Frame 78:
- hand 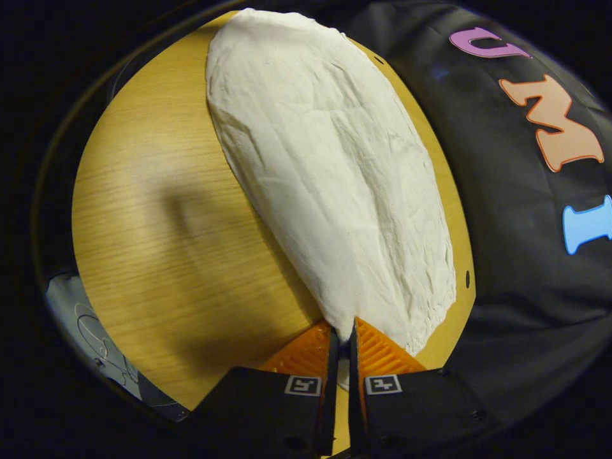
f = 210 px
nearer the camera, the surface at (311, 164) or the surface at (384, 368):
the surface at (384, 368)
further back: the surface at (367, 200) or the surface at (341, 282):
the surface at (367, 200)
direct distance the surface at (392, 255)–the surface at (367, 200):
2.4 inches
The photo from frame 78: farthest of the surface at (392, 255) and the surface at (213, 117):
the surface at (392, 255)
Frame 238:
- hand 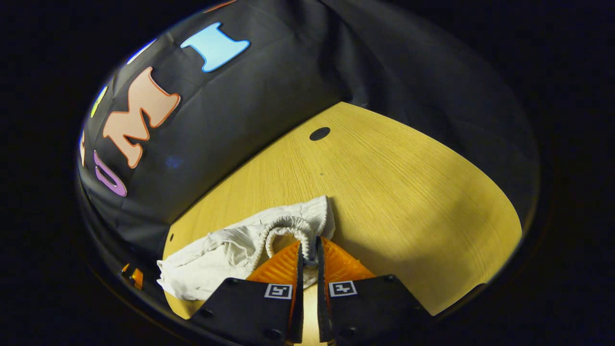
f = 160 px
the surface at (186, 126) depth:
13.8 inches
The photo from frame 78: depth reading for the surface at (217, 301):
3.6 inches
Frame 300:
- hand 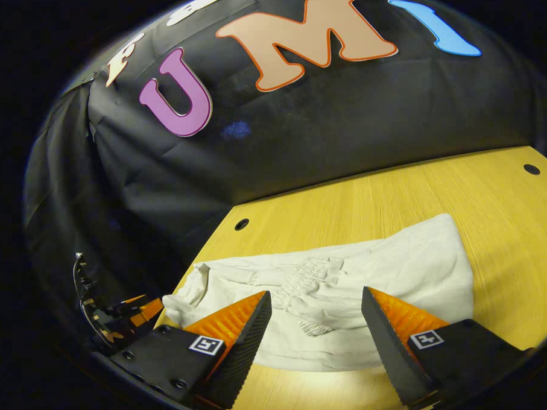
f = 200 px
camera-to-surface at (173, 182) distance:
26.1 inches
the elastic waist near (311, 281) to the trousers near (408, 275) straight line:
4.9 inches
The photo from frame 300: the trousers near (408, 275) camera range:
6.1 inches
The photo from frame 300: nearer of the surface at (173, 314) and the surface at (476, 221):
the surface at (476, 221)
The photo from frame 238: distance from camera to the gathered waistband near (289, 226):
6.0 inches
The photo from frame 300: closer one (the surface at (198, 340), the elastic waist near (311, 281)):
the surface at (198, 340)
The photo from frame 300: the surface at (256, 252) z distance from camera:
17.1 inches
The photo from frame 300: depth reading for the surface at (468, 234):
7.0 inches
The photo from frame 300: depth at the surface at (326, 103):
15.0 inches
